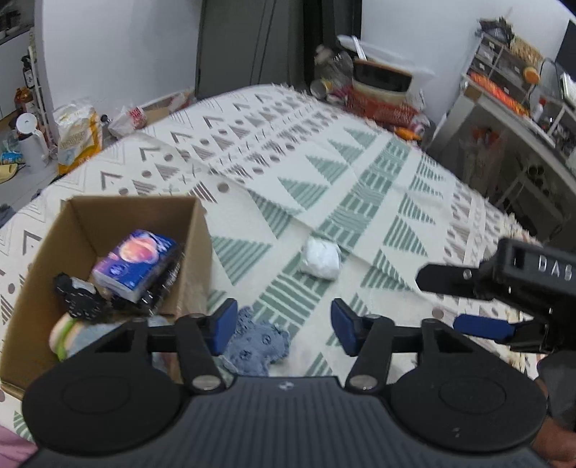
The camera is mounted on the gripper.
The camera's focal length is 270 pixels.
Tell me the distance from the viewpoint to the bed at x=378, y=173.

In camera coordinates, the bed at x=378, y=173 has a depth of 44.6 centimetres.

Next, the distance between the box at x=196, y=252 and the bed at x=378, y=173.

Between the box at x=196, y=252 and the bed at x=378, y=173, the distance is 36.2 centimetres.

depth of point x=501, y=351

The camera is separated from point x=501, y=351 by 25.5 centimetres.

